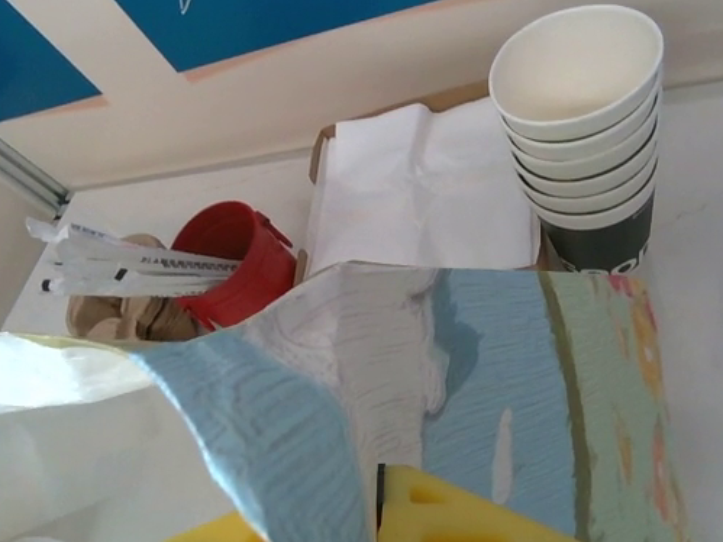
What distance separates pixel x=632, y=128 from the camera in cm? Format: JSON

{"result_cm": 29.5}

What distance separates pixel x=444, y=234 from the camera in cm? Format: JSON

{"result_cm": 46.6}

What distance separates pixel x=673, y=44 from the camera in cm? Format: JSON

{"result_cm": 48.0}

